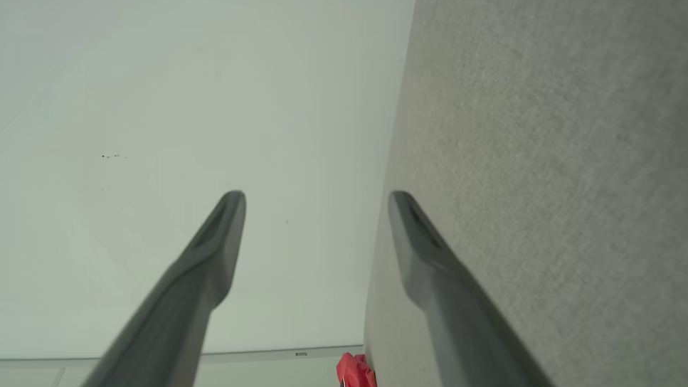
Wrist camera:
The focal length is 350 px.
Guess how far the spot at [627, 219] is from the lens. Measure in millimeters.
136
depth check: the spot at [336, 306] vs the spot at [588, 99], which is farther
spot at [336, 306]
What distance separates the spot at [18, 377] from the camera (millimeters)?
943
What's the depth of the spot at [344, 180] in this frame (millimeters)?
758
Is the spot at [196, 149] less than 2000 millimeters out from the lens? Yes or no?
yes
